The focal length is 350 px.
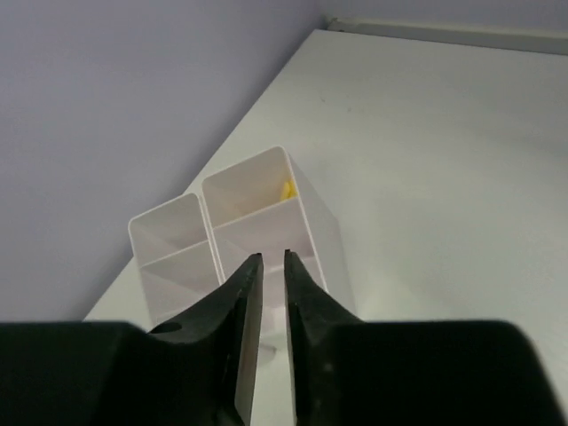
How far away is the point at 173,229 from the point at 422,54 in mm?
385

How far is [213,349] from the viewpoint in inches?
2.40

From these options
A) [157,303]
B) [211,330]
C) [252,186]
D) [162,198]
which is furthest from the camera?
[162,198]

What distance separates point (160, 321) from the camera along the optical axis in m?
0.359

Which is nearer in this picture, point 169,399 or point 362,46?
point 169,399

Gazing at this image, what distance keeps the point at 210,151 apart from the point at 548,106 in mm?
451

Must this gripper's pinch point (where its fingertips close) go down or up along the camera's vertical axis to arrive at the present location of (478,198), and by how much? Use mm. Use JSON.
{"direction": "up", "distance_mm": 36}

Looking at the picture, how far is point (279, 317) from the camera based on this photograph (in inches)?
13.88

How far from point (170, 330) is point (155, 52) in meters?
0.482

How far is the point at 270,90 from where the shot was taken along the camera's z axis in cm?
57.1

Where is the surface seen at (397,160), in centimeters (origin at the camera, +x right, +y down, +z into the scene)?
(12.7, -6.3, 39.8)

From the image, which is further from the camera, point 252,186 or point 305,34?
point 305,34

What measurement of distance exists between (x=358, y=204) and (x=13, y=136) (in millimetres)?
403

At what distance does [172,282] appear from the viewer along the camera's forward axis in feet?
1.154

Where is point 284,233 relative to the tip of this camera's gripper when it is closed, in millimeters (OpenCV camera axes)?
(4, -3, 160)

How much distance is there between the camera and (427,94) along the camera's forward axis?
424 millimetres

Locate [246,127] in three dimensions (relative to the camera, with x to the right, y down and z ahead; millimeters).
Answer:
(-62, -139, 553)

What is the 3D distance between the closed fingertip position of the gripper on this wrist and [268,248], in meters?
0.181

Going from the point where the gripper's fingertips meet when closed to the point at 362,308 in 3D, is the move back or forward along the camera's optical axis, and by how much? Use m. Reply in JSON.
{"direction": "forward", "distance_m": 0.188}

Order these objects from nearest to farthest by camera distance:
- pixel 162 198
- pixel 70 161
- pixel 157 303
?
pixel 157 303 < pixel 70 161 < pixel 162 198

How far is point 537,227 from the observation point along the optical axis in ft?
0.985

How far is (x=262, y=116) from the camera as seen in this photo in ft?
1.798

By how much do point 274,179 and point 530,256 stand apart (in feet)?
0.748

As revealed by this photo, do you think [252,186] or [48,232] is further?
[48,232]

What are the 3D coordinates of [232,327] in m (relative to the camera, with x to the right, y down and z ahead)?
(-0.012, 0.026, 0.082)

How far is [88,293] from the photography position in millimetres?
544

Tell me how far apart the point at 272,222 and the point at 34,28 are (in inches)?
13.40
